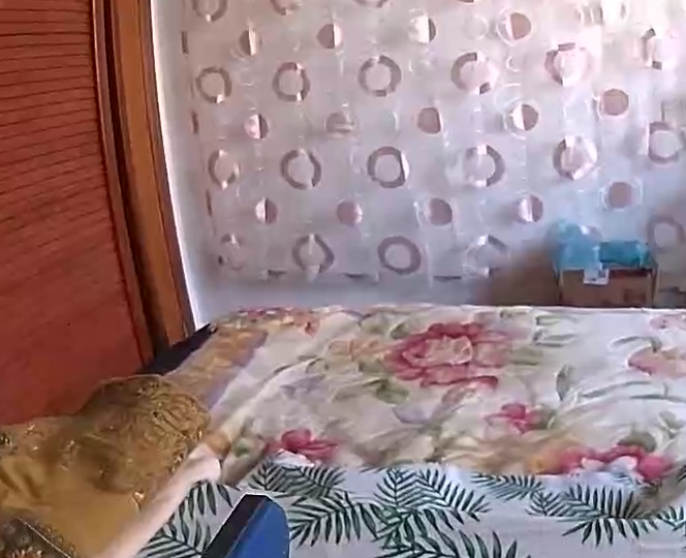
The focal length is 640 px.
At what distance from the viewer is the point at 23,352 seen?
1106mm

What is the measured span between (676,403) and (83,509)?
0.938 m

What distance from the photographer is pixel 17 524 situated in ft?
1.291

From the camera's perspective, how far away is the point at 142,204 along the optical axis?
4.788ft

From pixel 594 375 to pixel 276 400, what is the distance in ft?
2.000

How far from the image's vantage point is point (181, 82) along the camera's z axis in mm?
2288

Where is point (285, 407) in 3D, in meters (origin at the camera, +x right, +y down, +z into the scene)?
(-0.111, 0.236, 1.180)

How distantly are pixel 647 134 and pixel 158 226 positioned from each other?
175.7cm

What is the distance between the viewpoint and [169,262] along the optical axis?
2425mm

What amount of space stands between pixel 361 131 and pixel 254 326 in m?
0.908

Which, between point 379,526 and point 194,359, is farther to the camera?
point 194,359

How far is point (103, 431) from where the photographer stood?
0.485m

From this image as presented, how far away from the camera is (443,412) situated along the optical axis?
107.0cm

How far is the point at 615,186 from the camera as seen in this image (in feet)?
6.314

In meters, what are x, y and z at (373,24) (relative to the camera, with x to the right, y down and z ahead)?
(0.068, -0.843, 2.007)

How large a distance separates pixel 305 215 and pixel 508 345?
1.162 m

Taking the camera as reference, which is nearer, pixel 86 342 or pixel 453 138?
pixel 86 342

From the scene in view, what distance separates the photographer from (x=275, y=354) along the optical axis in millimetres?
1377

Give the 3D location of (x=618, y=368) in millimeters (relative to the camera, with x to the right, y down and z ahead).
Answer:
(519, 168, 1123)

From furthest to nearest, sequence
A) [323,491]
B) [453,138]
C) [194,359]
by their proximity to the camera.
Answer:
[453,138]
[194,359]
[323,491]

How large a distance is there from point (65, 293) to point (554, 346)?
102.0 centimetres

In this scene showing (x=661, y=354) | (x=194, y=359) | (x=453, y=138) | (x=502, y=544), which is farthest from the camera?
(x=453, y=138)
